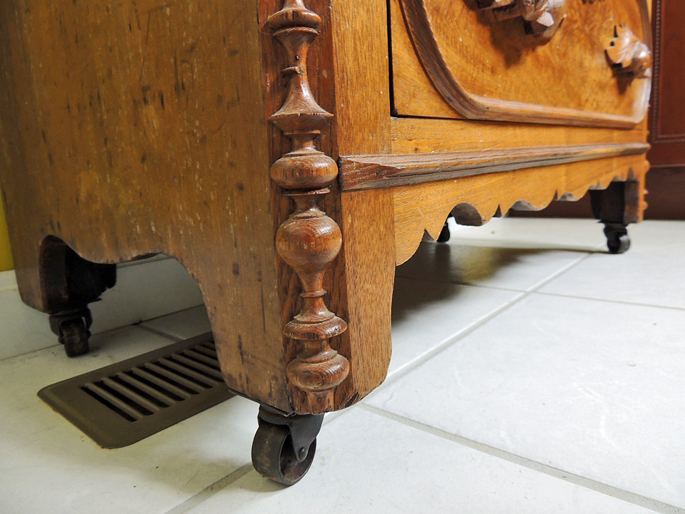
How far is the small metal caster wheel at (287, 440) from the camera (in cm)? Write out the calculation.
Edges: (295, 414), (283, 484)
True size ≈ 3.9 cm
Size in the image = √((295 − 283)² + (484 − 414)²) = 71 px
Focal length ≈ 470 px
Depth = focal length × true size / size in the image = 470 × 3.9 / 71 = 25.8 cm
